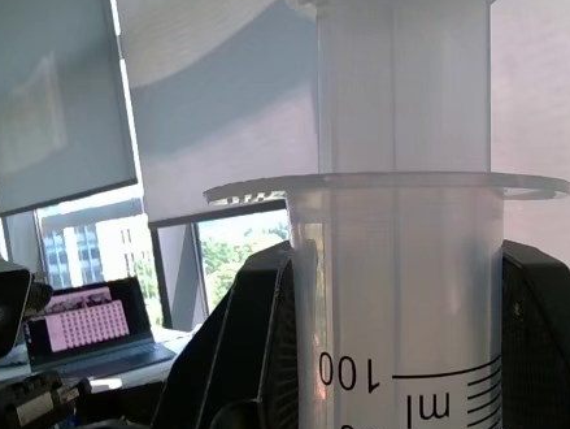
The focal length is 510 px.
Q: dist point (379, 102) to point (413, 189) (centimeters)?
A: 1.7
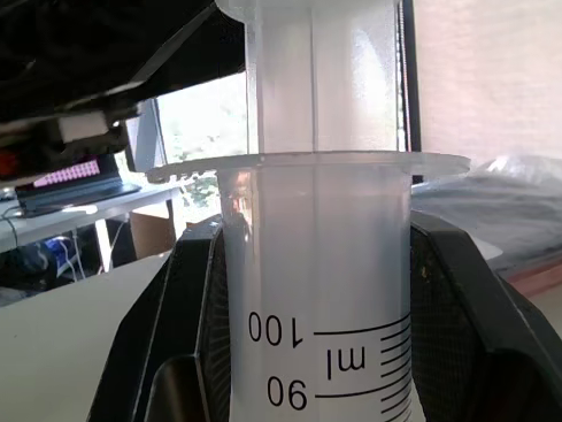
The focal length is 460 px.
Q: dist point (392, 377) to point (205, 15) (centimeters)?
A: 7.7
